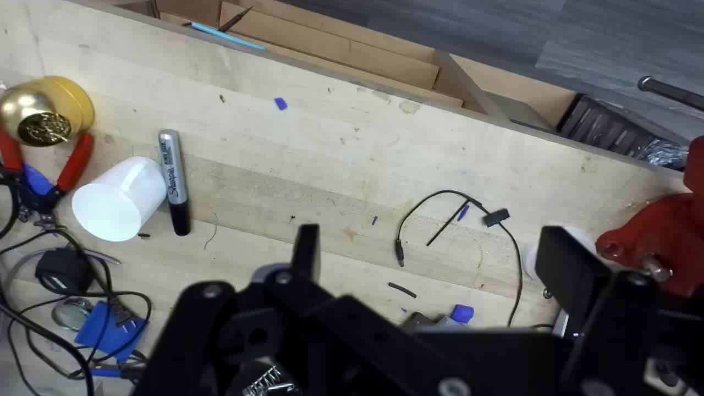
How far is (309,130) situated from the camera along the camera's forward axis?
1.530 ft

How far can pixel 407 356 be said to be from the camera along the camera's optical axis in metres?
0.078

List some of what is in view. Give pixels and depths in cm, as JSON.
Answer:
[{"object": "marker", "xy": [175, 181], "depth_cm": 48.3}]

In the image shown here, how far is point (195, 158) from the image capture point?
1.605 ft

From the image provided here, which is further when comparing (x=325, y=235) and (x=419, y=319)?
(x=419, y=319)

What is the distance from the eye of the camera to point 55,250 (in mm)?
537

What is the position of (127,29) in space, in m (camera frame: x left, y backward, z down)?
(0.237, -0.422, -0.177)

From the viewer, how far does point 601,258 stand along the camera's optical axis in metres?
0.537

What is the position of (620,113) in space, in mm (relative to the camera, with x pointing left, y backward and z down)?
(-711, -1080, -230)

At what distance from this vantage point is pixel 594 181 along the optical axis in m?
0.486

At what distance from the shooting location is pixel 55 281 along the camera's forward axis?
1.772 ft

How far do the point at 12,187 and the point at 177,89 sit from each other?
0.855ft

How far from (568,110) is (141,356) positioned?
132.1 cm

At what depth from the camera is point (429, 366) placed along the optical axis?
0.075m

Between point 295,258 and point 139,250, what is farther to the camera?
point 139,250

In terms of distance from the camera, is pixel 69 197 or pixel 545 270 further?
pixel 69 197

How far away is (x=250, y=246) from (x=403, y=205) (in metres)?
0.215

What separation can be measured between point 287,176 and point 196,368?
1.387 ft
